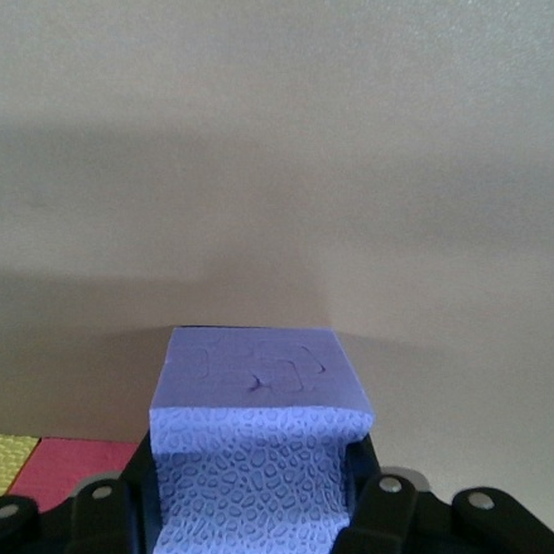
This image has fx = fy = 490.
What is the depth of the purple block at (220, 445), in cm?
13.2
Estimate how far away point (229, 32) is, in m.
0.149
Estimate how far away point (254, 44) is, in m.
0.151
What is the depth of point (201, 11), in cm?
14.7
